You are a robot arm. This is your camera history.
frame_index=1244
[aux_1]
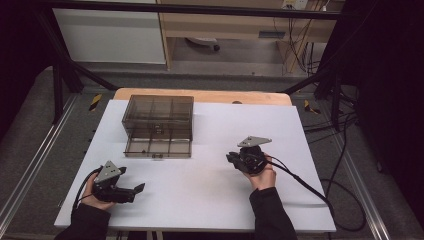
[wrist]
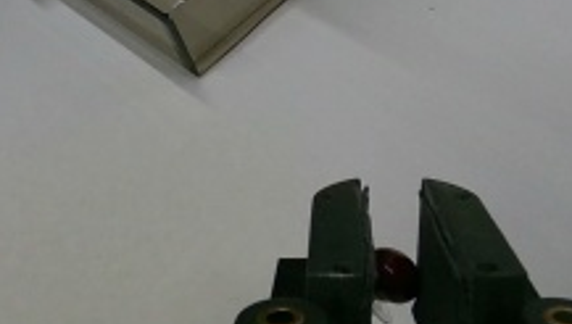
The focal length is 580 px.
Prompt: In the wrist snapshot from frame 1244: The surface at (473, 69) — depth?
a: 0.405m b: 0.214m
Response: b

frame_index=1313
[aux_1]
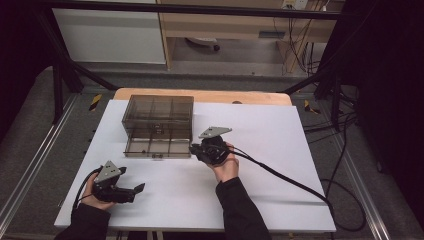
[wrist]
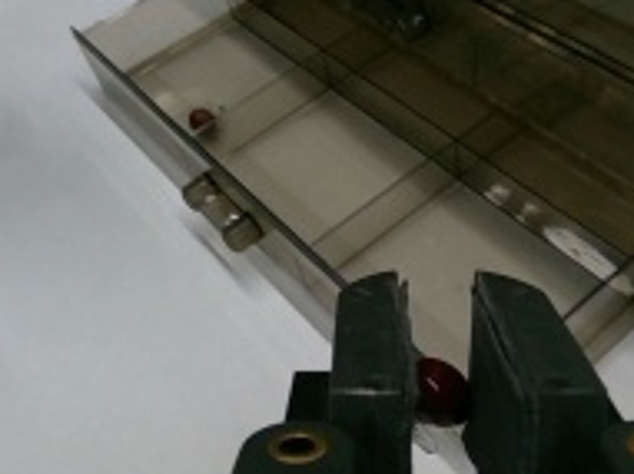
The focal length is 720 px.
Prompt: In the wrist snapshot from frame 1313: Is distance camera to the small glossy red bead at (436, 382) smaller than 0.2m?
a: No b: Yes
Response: b

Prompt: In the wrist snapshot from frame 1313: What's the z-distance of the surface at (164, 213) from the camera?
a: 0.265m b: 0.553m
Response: a

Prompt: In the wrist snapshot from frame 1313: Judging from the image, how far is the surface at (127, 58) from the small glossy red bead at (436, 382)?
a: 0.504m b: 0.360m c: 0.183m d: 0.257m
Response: d

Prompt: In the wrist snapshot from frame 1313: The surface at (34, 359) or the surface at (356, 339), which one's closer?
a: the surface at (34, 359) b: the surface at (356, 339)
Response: b

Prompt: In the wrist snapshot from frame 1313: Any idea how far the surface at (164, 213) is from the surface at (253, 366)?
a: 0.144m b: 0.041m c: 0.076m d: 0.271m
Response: c

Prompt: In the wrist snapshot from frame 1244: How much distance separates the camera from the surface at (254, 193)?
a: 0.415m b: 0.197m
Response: b

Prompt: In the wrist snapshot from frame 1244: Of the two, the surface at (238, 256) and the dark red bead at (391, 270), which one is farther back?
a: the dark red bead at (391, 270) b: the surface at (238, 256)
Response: b

